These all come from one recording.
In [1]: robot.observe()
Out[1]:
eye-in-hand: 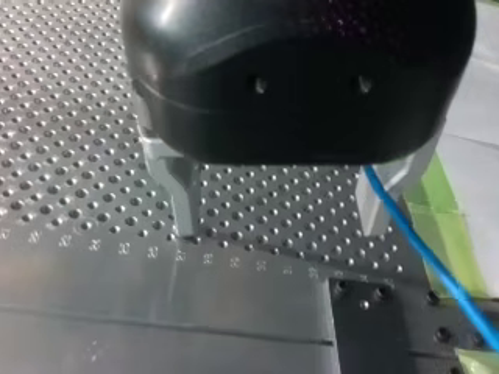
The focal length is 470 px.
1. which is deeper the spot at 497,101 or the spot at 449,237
spot at 497,101
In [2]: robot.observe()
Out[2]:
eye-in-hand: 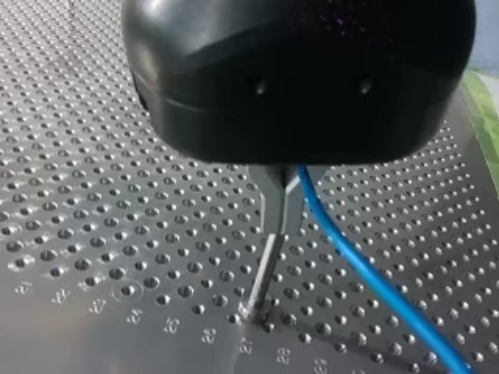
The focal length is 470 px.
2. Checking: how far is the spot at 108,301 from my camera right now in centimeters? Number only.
24.9
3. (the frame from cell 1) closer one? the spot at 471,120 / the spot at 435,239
spot at 435,239
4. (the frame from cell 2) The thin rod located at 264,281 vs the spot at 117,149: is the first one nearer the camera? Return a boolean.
true
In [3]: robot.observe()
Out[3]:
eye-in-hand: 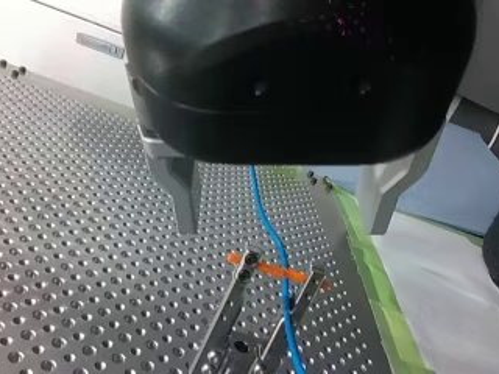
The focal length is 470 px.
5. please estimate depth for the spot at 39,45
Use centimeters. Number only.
101.2
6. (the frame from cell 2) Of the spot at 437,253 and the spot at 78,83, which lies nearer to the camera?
spot at 437,253
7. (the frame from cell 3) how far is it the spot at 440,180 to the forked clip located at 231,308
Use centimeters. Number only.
97.4
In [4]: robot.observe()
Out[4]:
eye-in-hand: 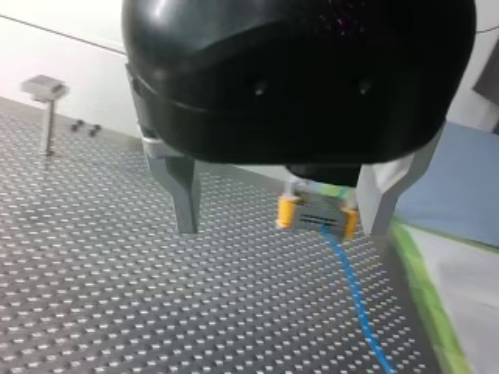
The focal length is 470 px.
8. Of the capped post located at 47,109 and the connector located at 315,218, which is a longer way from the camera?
capped post
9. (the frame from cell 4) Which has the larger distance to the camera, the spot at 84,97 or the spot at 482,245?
spot at 84,97
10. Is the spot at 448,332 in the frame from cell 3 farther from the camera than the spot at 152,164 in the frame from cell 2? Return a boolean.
true
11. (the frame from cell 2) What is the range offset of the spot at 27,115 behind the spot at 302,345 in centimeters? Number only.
13.2
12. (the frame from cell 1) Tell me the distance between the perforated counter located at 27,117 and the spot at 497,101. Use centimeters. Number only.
55.7
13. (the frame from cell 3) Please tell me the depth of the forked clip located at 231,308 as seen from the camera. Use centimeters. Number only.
17.4
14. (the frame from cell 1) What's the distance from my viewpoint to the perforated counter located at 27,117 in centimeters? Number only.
40.7
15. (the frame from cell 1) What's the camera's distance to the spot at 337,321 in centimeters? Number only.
32.2
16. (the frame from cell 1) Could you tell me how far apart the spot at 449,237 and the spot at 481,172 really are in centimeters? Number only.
11.7
